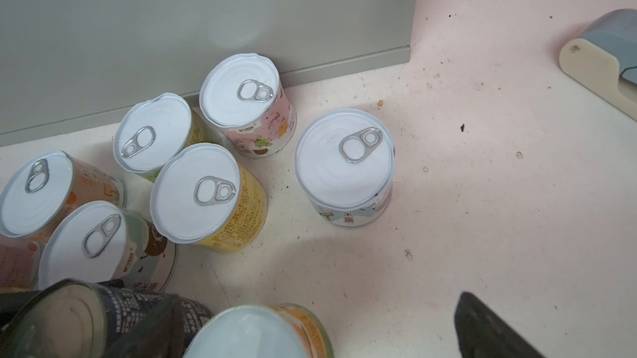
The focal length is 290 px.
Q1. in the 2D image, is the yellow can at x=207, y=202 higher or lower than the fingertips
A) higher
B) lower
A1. A)

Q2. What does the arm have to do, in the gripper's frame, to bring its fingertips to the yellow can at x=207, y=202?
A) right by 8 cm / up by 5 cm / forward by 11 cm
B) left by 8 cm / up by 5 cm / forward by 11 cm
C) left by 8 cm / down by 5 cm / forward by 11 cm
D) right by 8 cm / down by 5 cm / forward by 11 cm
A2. C)

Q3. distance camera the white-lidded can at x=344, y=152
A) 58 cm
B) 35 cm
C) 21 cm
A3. C)

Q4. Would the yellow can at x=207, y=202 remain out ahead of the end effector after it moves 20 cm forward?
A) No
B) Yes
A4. A)

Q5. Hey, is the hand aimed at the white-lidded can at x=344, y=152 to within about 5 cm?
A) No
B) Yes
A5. B)

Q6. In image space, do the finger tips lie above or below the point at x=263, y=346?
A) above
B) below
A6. A)

